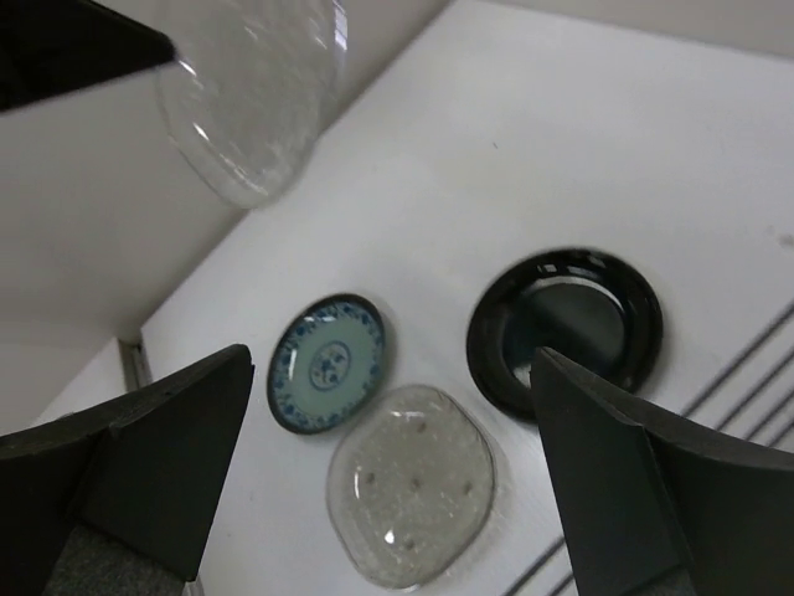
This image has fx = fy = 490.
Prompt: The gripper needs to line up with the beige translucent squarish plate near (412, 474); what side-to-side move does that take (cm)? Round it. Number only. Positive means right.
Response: 1

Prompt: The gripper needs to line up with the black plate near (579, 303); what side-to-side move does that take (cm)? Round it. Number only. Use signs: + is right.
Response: 14

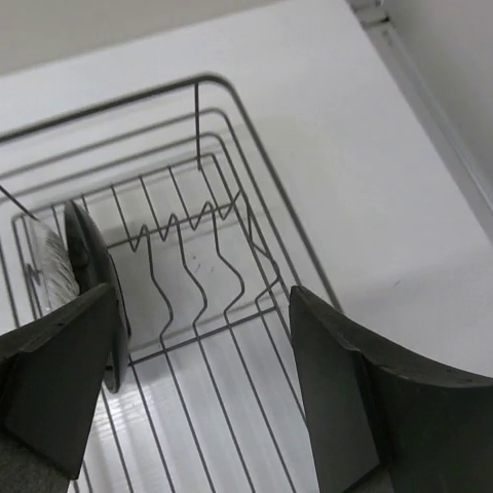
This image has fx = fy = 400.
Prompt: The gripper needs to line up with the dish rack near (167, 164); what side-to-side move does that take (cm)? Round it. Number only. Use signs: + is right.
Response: -5

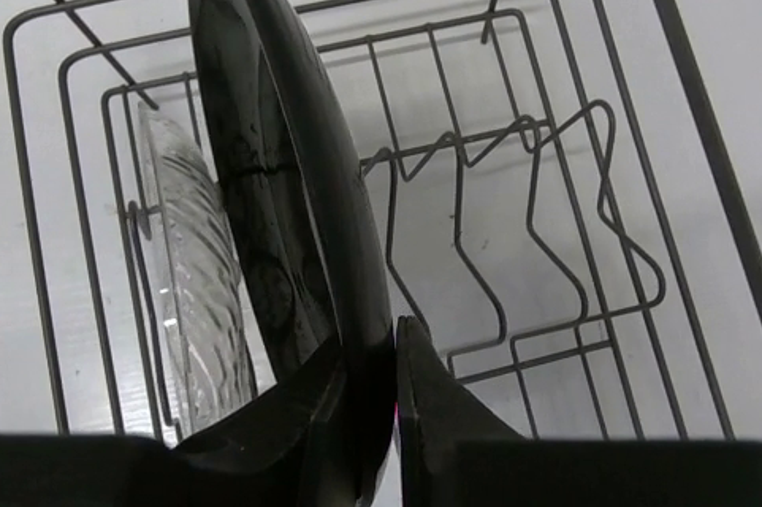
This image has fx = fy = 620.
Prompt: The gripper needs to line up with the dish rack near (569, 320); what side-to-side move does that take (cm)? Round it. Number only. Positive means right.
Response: 9

